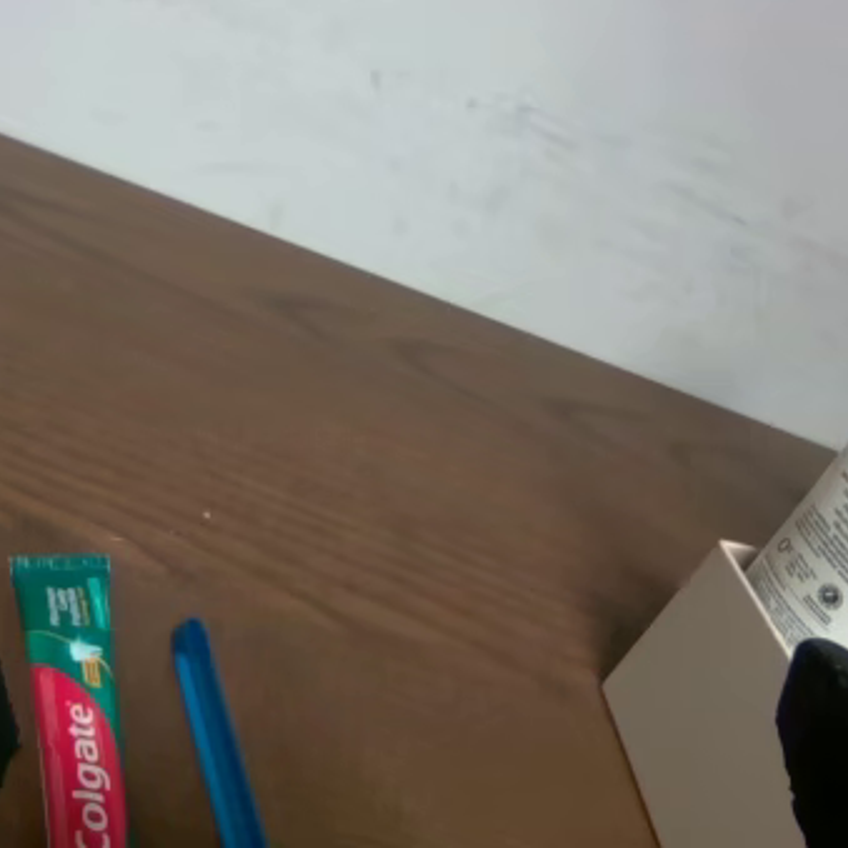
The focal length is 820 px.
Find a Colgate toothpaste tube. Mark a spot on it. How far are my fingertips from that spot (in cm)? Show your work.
Where the fingertips would meet: at (368, 688), depth ≈ 9.5 cm
Colgate toothpaste tube: at (61, 584), depth ≈ 28.3 cm
Ahead = object depth - fingertip depth = 28.3 - 9.5 = 18.8 cm
Right of the fingertips ≈ -10.9 cm
Down from the fingertips ≈ 3.0 cm
Straight-line distance = sqrt(ahead^2 + right^2 + down^2) = sqrt(18.8^2 + (-10.9)^2 + 3.0^2) = 21.9 cm
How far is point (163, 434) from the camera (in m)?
0.384
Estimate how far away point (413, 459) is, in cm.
44.3
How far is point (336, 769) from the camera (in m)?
0.277
